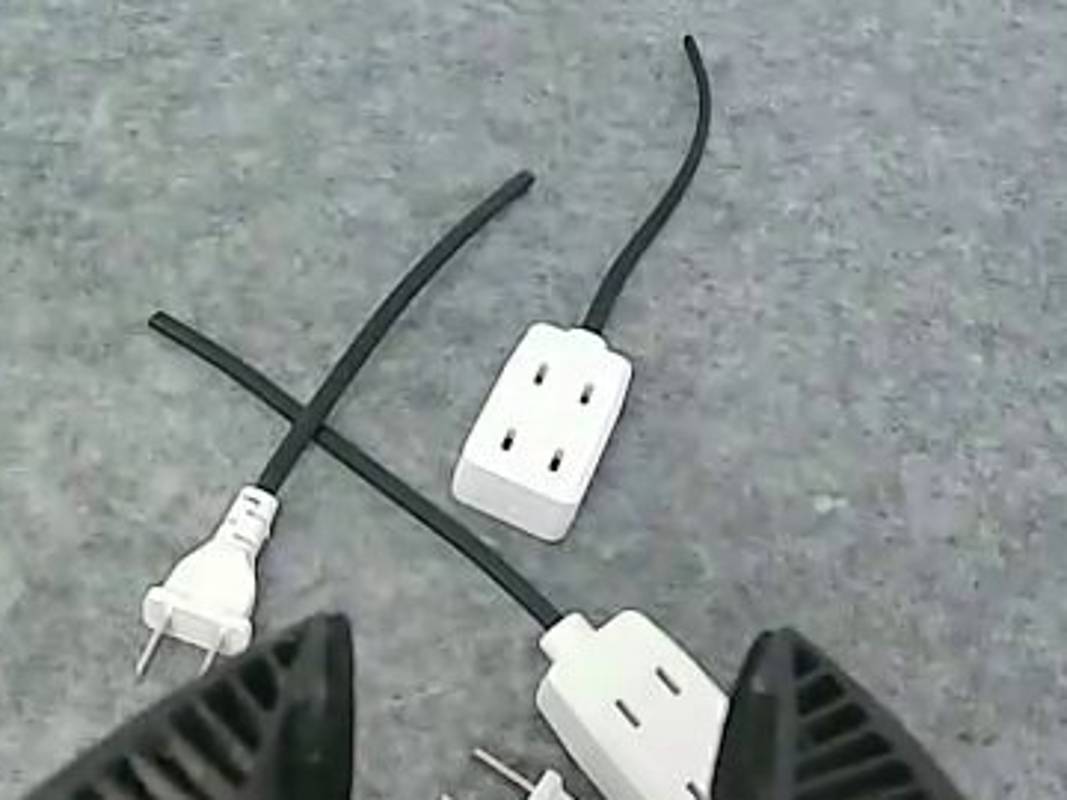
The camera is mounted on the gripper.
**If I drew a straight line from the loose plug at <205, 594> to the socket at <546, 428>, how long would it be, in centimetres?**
8.5

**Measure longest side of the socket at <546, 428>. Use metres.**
0.052

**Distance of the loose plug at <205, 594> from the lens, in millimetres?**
289

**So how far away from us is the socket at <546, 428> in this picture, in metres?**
0.309

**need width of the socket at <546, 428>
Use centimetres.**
3.0

